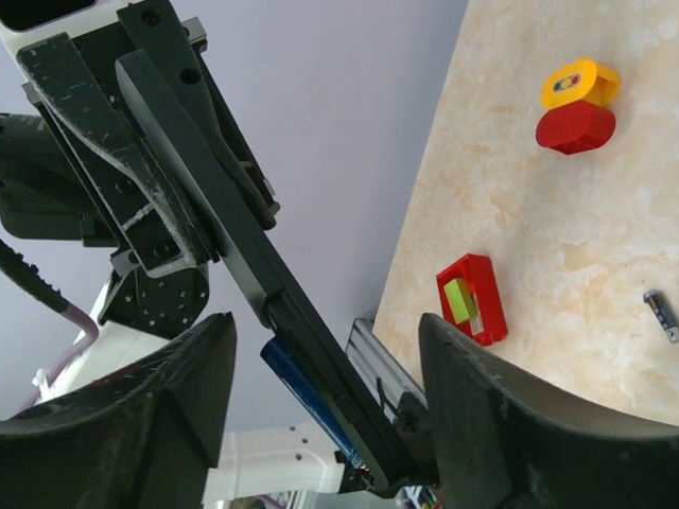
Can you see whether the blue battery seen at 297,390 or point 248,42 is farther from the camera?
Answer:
point 248,42
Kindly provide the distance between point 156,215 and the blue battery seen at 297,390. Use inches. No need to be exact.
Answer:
4
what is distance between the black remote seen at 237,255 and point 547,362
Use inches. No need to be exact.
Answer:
16
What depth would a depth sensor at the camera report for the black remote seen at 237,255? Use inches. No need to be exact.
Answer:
5
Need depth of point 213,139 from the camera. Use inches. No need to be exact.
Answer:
6
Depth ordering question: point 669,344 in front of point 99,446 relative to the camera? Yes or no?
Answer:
no
